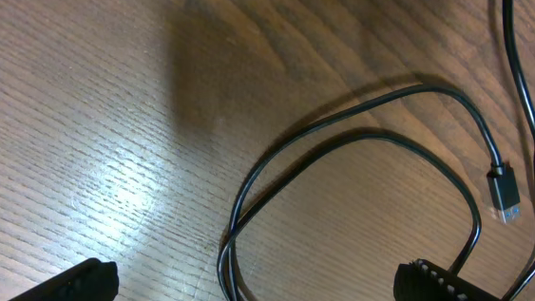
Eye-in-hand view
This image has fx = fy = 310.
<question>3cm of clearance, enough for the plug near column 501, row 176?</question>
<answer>yep</answer>
